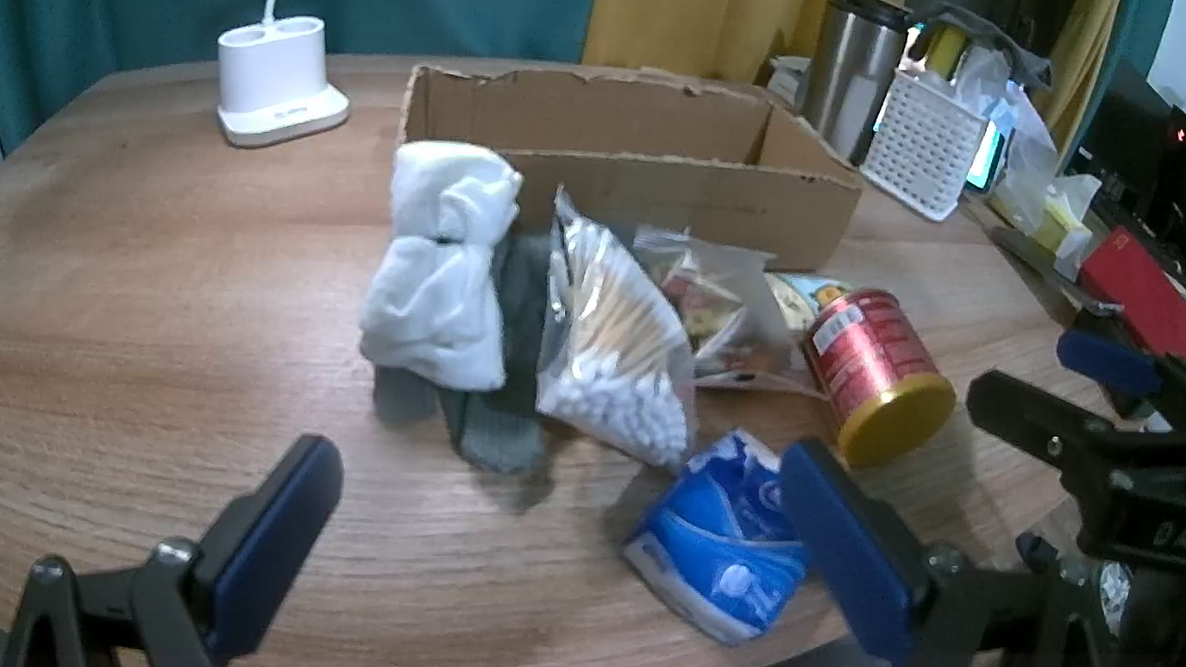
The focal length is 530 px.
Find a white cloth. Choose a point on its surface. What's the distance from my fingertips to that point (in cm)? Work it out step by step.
Where the fingertips would meet: pixel (556, 431), depth ≈ 13.1 cm
White cloth: pixel (442, 262), depth ≈ 18.3 cm
Forward = object depth − fingertip depth = 18.3 − 13.1 = 5.2 cm
Right of the fingertips ≈ -4.0 cm
Down from the fingertips ≈ -4.6 cm
Straight-line distance = √(forward² + right² + down²) = √(5.2² + (-4.0)² + (-4.6)²) = 8.0 cm
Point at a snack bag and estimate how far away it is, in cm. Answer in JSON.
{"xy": [710, 288], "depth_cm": 21.9}
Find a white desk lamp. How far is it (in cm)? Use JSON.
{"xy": [279, 90], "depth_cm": 35.3}
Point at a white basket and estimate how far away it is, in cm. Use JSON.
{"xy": [925, 141], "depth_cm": 37.7}
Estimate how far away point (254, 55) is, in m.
0.322
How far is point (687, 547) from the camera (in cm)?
14.9
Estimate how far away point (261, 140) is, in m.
0.329
